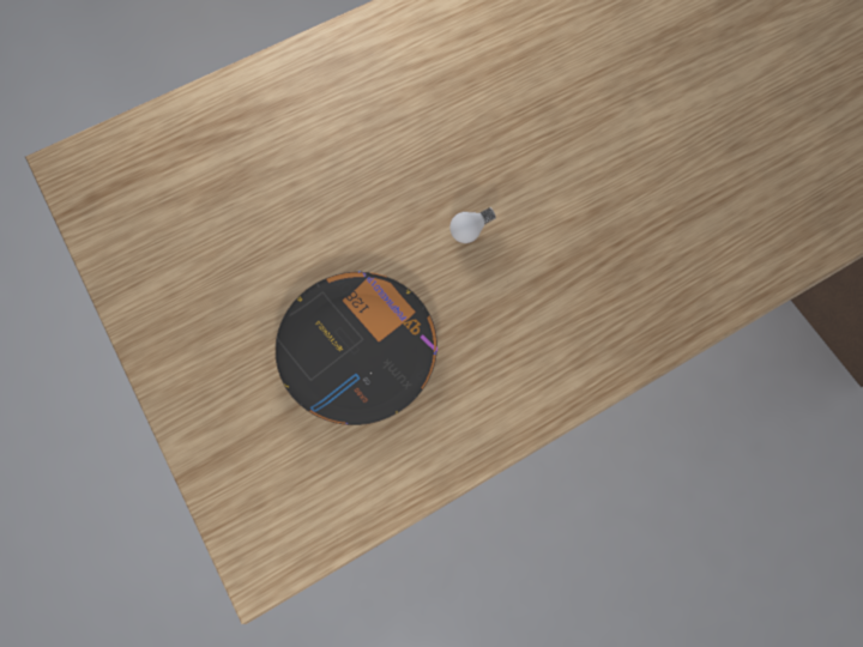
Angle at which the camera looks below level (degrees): 69
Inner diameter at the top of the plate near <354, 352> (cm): 18.0
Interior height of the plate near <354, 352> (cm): 1.6
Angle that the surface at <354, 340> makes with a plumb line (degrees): 90
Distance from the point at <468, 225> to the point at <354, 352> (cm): 19.9
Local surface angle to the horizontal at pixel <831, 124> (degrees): 0
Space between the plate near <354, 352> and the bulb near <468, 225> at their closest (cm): 8.5
